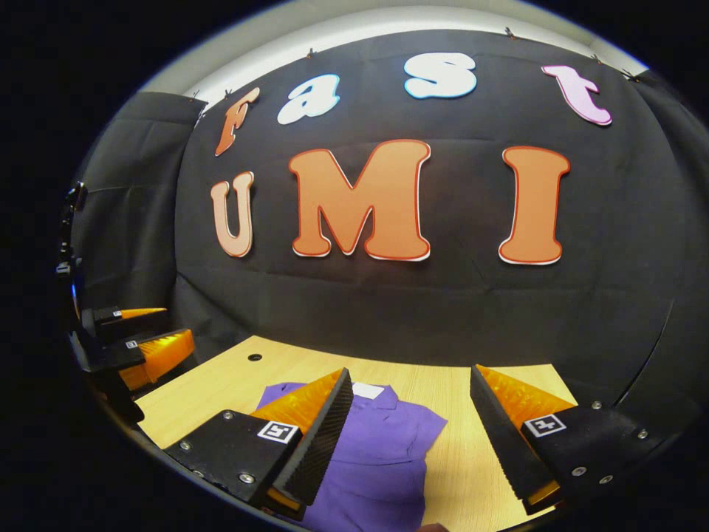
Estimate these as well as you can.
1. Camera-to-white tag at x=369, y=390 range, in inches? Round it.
21 inches
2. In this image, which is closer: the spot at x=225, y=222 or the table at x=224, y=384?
The table at x=224, y=384
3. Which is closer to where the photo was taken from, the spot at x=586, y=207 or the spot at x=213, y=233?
The spot at x=586, y=207
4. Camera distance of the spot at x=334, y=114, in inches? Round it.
19 inches
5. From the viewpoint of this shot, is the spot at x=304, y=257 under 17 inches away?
No
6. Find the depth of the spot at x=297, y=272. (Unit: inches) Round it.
27 inches
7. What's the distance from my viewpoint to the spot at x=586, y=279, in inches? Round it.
15 inches
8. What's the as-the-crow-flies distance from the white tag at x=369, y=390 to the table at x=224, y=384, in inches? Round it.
18 inches
